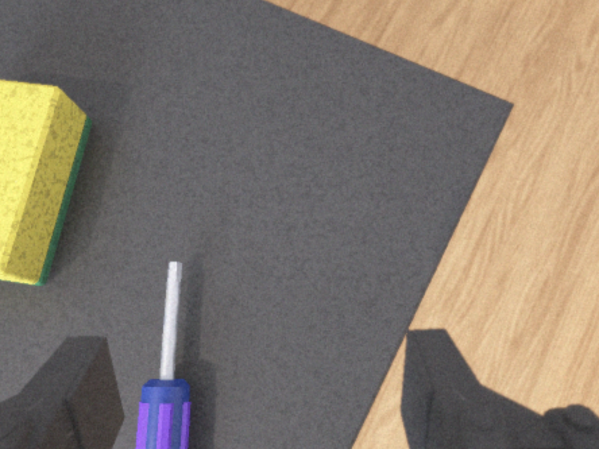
the spot at (259,150) depth (from camera) = 27.5cm
the screwdriver @ (165,398) depth (from camera) = 22.2cm
the spot at (317,417) depth (from camera) = 23.6cm
the spot at (42,198) depth (from camera) = 25.0cm
